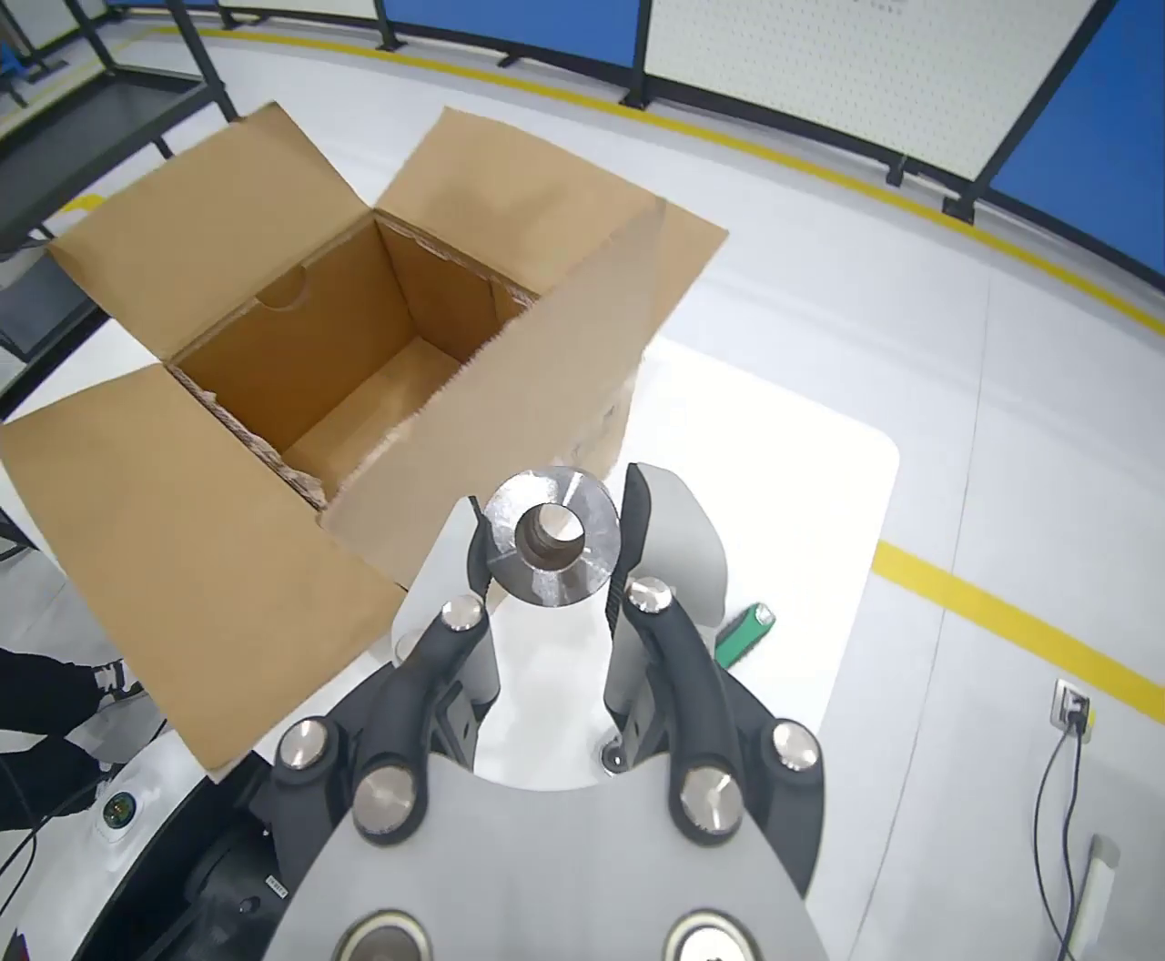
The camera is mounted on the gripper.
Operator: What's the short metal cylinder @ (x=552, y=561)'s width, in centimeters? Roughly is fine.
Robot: ~3cm
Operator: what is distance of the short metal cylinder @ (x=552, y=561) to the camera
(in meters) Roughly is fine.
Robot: ~0.11m
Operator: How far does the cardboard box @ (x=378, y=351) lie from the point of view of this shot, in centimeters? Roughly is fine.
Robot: ~51cm
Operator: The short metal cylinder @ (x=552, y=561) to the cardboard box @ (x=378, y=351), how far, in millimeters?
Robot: ~484mm
